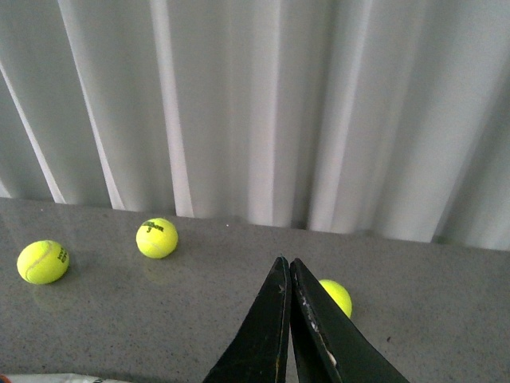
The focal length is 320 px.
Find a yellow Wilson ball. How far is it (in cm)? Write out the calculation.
Position in the image: (337, 291)
Edges: (328, 280), (351, 309)
Span in the image = √((351 − 328)² + (309 − 280)²) = 37 px
Real span ≈ 4.8 cm
Depth = focal length × real span / span in the image = 320 × 4.8 / 37 = 41.5 cm
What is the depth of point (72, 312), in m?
0.47
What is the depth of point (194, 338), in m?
0.43
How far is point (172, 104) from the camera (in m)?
0.53
